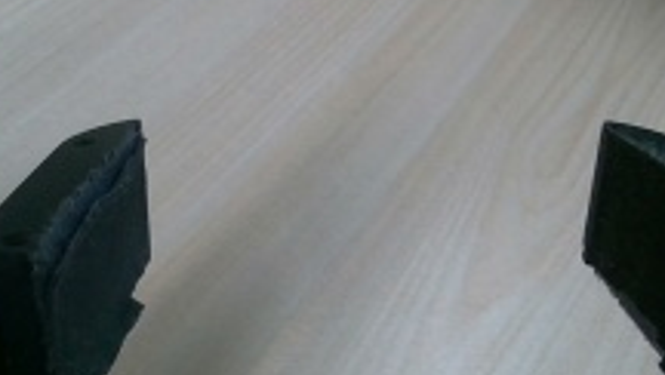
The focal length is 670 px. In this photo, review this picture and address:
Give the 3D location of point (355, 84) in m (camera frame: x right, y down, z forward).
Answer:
(0.007, -0.030, 0.194)

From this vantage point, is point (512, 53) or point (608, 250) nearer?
point (608, 250)

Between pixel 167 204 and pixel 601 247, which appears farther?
pixel 167 204

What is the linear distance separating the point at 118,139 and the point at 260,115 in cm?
9.2

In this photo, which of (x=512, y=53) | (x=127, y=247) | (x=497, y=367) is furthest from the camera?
(x=512, y=53)

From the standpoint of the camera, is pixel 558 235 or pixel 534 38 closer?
pixel 558 235

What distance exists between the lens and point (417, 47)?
0.208 metres

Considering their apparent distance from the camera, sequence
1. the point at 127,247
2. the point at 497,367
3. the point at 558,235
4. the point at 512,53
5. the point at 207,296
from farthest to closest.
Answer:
the point at 512,53 > the point at 558,235 > the point at 497,367 > the point at 207,296 > the point at 127,247

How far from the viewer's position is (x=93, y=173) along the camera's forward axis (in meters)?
0.080

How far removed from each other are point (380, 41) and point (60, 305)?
15.2 cm

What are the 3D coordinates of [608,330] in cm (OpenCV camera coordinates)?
(7.7, 4.0, 19.4)

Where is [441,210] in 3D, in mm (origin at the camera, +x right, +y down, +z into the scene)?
(30, 6, 189)

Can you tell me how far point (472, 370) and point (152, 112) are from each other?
0.343ft

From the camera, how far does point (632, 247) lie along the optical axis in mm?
92

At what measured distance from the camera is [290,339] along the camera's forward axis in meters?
0.161

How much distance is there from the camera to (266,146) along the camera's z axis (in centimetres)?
17.7

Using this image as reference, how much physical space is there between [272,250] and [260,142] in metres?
0.029

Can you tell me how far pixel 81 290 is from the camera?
7.4cm

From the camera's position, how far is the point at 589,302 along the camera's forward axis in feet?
0.642

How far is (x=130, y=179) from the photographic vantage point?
0.086 metres

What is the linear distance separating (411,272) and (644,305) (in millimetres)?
91

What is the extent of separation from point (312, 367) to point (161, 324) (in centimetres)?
3.7

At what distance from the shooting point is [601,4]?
247mm
